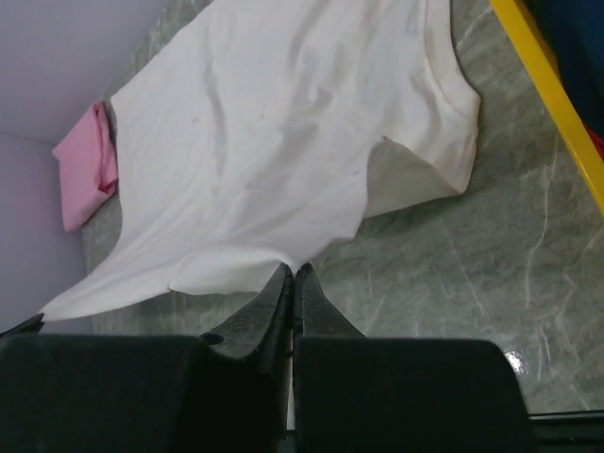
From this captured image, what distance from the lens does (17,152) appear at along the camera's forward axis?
2.871 ft

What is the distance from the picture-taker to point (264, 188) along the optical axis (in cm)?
45.6

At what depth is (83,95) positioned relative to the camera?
807 millimetres

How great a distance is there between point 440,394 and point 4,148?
1115 millimetres

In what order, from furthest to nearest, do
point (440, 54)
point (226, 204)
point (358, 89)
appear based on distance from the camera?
point (226, 204) → point (358, 89) → point (440, 54)

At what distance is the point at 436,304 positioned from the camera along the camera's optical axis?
1.095 feet

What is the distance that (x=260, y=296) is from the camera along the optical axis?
105mm

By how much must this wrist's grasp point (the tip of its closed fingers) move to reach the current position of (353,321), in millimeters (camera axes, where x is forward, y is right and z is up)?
(238, 51, -83)

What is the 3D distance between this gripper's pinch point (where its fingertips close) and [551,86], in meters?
0.204

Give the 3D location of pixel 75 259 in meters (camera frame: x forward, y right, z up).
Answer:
(0.876, -0.559, -0.082)

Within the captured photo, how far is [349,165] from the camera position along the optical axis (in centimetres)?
39.2

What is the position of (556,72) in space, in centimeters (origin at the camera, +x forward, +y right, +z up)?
(23.8, 16.0, 9.9)

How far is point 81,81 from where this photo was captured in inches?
30.23

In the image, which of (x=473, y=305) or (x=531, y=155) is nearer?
(x=531, y=155)

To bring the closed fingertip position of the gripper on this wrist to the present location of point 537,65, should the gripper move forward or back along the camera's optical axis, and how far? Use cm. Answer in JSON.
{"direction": "forward", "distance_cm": 8.4}

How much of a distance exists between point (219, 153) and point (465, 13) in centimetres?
34.9

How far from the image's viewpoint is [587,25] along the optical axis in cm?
23.8

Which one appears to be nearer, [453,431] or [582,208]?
[453,431]

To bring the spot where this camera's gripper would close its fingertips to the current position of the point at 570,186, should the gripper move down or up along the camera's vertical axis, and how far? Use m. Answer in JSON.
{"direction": "up", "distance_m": 0.047}

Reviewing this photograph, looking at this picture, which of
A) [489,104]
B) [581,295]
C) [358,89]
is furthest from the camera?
[358,89]

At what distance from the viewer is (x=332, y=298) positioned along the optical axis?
40.5 centimetres

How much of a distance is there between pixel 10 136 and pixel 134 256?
0.547 m

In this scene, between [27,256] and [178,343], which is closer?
[178,343]

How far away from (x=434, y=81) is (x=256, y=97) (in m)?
0.240

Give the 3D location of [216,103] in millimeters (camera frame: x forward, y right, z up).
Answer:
(539, -136, 176)

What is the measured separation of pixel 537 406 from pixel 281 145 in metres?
0.354

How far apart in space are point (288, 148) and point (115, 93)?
510 mm
